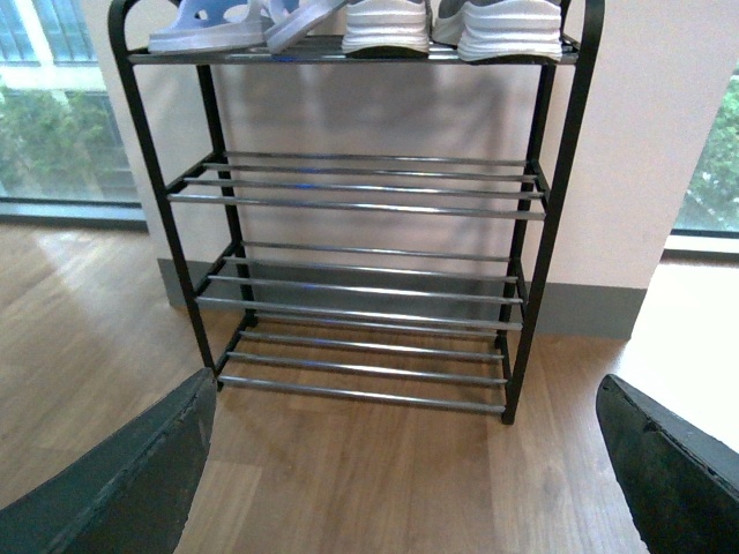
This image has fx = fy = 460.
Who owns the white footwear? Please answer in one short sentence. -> The photo does not show who owns it, so I cannot tell.
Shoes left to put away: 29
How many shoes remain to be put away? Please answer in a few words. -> 29 shoes
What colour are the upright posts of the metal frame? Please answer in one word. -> Black
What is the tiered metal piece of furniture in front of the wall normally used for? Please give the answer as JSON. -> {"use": "storing shoes"}
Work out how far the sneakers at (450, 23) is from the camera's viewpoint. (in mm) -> 444mm.
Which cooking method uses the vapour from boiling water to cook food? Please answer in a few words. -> Steaming
